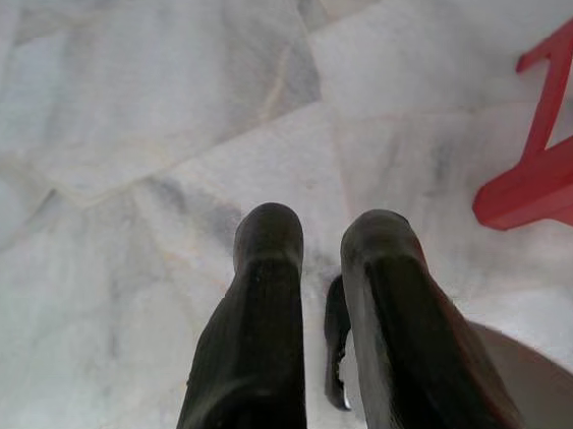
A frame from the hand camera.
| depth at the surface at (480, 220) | 64.6 centimetres |
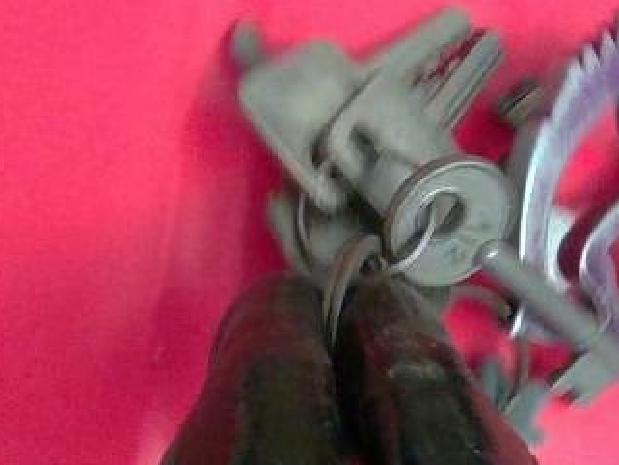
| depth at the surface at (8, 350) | 10.5 centimetres |
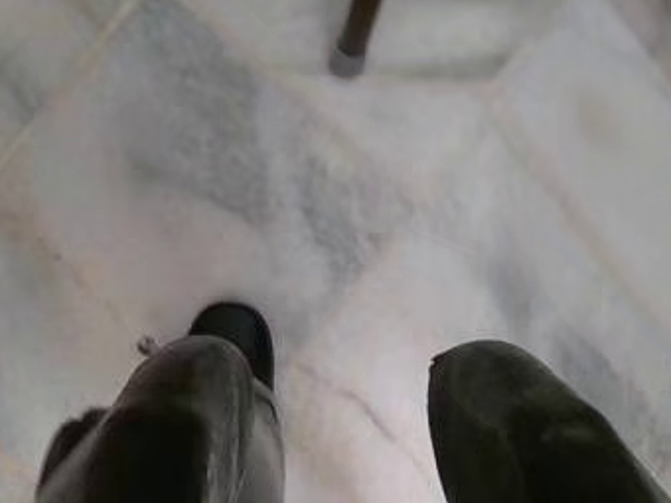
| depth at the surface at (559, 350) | 63.8 centimetres |
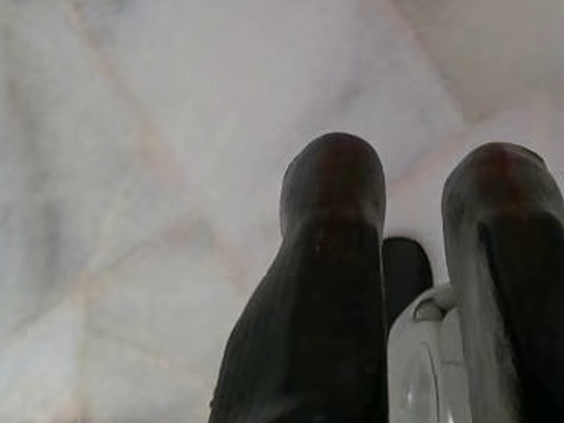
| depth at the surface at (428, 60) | 63.3 centimetres |
